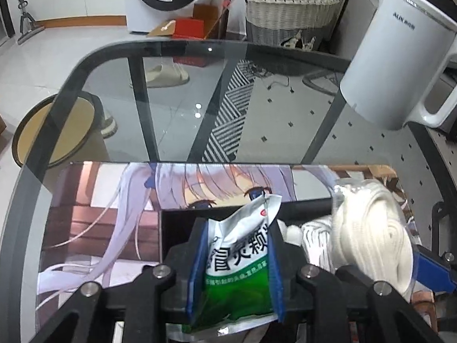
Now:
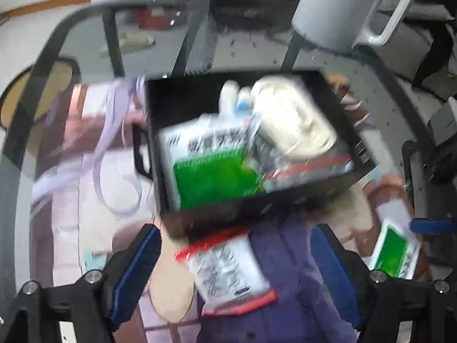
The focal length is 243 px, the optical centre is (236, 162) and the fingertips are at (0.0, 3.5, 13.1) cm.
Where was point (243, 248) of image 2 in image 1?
out of view
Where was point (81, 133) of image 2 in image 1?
[90, 225]
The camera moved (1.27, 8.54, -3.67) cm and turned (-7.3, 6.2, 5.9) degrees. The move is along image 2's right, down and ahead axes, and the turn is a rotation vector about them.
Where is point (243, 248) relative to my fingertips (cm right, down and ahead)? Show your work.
Same point in image 1: out of view, so can't triangulate
Depth by eye ~ 17.9 cm
Right of the camera ~ 0.6 cm
Down from the camera ~ 6.6 cm
Offset = (right, down, depth) - fingertips = (0.6, 6.6, 17.9) - (0.0, 3.5, 13.1) = (0.6, 3.1, 4.8) cm
Between the fingers? no
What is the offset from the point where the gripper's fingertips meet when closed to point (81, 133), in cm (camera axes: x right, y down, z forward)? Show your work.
Same point in image 1: (90, 225)
Lens distortion: too large to triangulate
Depth by eye ~ 22.5 cm
Right of the camera ~ -16.9 cm
Down from the camera ~ -3.2 cm
Offset = (right, down, depth) - fingertips = (-16.9, -3.2, 22.5) - (0.0, 3.5, 13.1) = (-16.9, -6.7, 9.4) cm
Between the fingers? no
